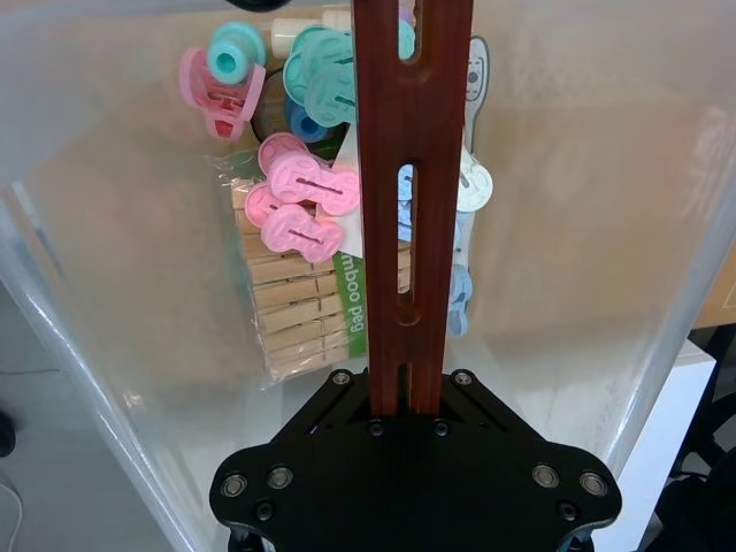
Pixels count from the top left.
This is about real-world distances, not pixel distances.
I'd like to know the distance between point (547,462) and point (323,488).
roughly 5.6 cm
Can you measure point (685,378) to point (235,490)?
roughly 45.0 cm
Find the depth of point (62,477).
roughly 105.0 cm
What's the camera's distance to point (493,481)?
roughly 10.8 cm
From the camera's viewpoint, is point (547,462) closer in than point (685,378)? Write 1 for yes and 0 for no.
1
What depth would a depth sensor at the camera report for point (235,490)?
roughly 10.8 cm
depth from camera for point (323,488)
roughly 10.7 cm
